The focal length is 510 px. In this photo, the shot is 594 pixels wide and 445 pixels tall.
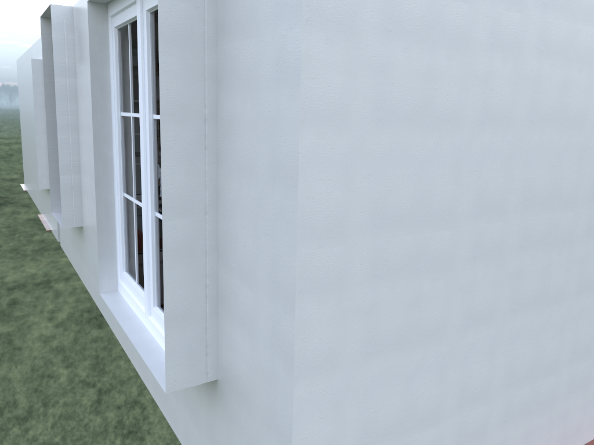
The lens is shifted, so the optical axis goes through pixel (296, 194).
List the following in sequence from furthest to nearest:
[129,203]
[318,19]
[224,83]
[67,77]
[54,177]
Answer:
1. [54,177]
2. [67,77]
3. [129,203]
4. [224,83]
5. [318,19]

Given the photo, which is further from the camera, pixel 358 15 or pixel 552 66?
pixel 552 66

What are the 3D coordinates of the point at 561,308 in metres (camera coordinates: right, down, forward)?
(1.44, 0.63, 2.80)

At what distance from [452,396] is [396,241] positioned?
894 mm

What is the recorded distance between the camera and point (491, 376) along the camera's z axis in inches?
100

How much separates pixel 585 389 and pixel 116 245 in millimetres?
3171

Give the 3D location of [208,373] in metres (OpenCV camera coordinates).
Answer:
(-0.43, 0.88, 2.50)

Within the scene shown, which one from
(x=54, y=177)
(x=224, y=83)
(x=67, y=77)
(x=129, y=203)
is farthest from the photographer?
(x=54, y=177)

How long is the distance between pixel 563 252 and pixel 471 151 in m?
0.97

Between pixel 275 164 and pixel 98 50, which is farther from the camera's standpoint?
pixel 98 50

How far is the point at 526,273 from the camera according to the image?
2576mm

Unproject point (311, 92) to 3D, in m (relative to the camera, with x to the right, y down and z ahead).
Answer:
(0.05, -0.34, 1.75)

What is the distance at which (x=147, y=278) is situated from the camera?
3021mm

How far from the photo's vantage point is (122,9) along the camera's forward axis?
3.11 meters

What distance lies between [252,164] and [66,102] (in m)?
4.08

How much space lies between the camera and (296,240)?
1.81 m

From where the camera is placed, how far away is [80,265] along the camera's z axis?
19.7 feet

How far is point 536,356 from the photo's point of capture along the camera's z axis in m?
2.74

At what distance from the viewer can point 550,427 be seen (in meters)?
2.93

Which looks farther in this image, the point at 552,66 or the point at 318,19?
the point at 552,66

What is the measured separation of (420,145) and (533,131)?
738 mm

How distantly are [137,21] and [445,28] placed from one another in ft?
5.56

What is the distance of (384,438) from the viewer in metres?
2.21
